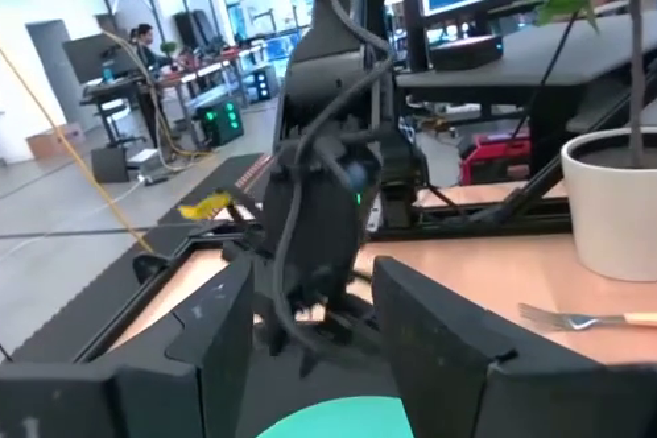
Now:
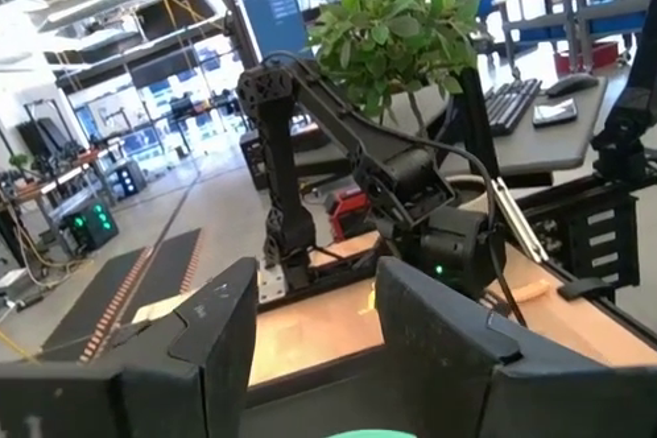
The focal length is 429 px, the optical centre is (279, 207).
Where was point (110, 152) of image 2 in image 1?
[251, 53]
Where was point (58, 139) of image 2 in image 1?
[207, 32]
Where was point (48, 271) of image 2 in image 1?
[176, 156]
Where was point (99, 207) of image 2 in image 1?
[230, 106]
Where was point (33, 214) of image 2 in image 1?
[173, 101]
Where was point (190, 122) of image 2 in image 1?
hidden
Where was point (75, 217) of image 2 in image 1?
[208, 110]
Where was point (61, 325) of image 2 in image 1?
[176, 207]
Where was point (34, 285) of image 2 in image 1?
[162, 166]
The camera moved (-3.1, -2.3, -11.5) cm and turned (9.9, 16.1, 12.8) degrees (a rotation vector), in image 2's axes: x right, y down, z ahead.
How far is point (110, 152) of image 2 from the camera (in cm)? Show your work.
In image 1: (251, 53)
Lens distortion: small
Corrected for the turn = (251, 53) rotated by (-9.9, -16.1, -12.8) degrees = (102, 149)
Parallax in x = 102 - 110 = -8 px, too small to triangulate
Depth ≈ 544.2 cm
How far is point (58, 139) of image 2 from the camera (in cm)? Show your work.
In image 1: (207, 32)
Lens distortion: small
Corrected for the turn = (207, 32) rotated by (-9.9, -16.1, -12.8) degrees = (49, 135)
Parallax in x = 49 - 58 = -9 px, too small to triangulate
Depth ≈ 502.8 cm
